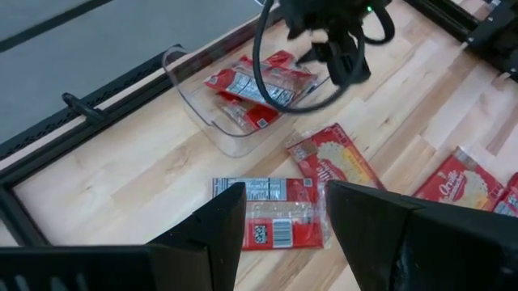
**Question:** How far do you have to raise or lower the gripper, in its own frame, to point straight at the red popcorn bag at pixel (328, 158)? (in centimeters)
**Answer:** down: 10.8

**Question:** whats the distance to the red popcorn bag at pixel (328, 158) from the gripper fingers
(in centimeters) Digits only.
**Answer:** 33.9

